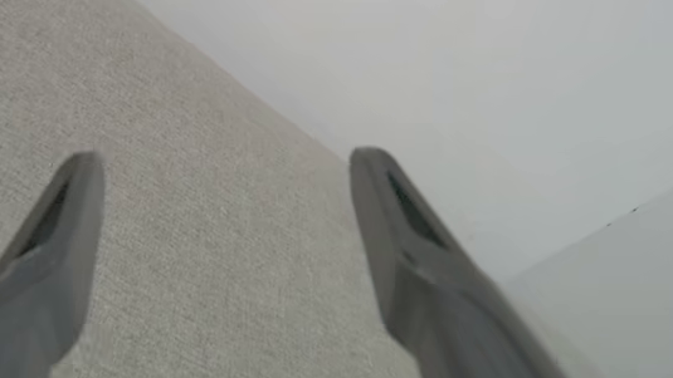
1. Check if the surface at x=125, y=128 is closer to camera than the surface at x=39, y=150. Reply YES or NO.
NO
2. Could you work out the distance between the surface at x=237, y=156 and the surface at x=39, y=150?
115 millimeters
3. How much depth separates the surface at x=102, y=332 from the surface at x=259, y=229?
90 millimeters
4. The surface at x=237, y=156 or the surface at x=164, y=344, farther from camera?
The surface at x=237, y=156
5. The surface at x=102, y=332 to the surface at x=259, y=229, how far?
105 millimeters
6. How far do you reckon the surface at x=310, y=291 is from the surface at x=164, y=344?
92 millimeters
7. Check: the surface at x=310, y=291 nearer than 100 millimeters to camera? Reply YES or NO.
NO
